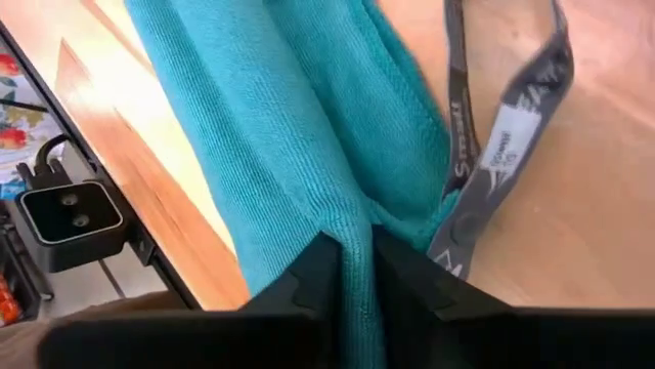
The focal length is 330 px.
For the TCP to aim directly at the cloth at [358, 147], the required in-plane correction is 0.2 cm right and 2.6 cm up.
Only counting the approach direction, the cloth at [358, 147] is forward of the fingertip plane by 2.5 cm.
